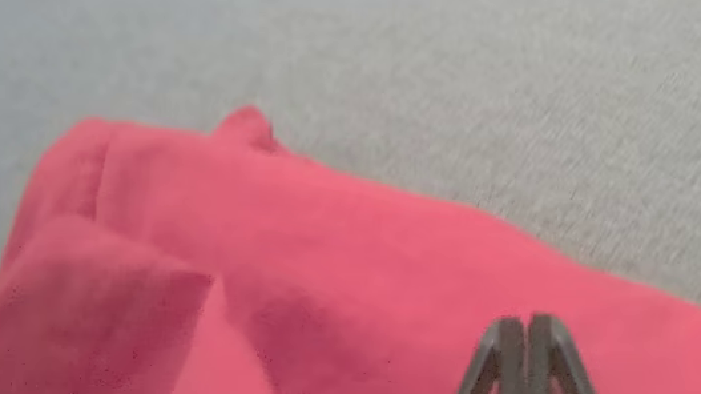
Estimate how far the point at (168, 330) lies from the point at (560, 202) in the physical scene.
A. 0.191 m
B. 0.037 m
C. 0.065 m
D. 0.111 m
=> D.
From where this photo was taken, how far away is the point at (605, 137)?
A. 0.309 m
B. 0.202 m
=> B.
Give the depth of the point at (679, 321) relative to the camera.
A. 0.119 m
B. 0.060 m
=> A.
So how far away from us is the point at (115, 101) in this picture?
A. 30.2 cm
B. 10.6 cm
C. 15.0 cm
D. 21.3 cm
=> A.
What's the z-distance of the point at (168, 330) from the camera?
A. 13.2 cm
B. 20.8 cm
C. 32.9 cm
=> A.
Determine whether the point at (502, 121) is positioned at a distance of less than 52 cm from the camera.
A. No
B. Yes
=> B.
